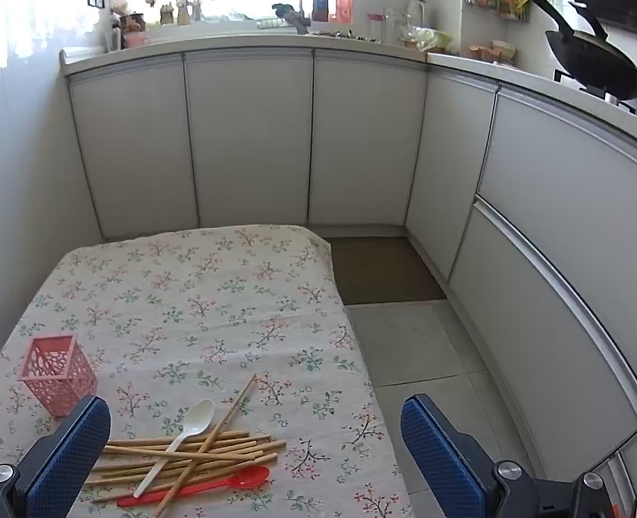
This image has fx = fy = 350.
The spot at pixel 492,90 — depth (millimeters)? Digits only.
757
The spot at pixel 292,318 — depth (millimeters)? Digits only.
571
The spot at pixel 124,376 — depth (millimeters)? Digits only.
427
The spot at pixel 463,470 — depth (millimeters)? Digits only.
72
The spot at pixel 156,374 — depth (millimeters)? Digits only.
441
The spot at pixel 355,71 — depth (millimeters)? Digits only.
1018
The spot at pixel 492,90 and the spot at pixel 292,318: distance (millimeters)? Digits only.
779
